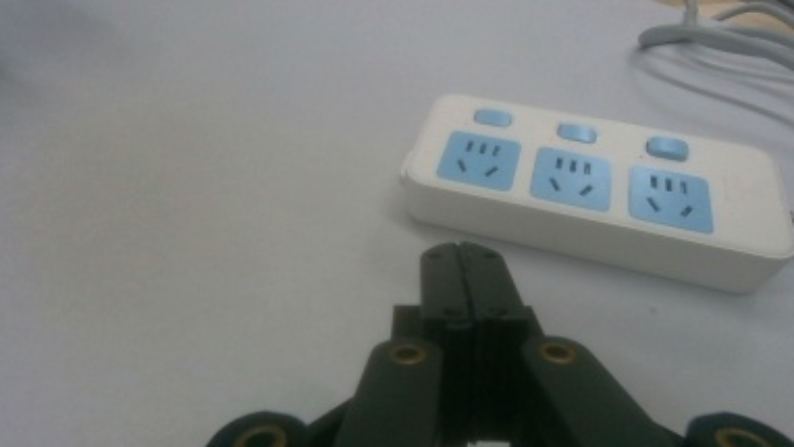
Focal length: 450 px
Depth of the power strip from the viewer? Answer in a sentence.

The camera is separated from the power strip by 19.2cm.

Determine the length of the power strip. Answer in a sentence.

From one end to the other, the power strip is roughly 16.3cm.

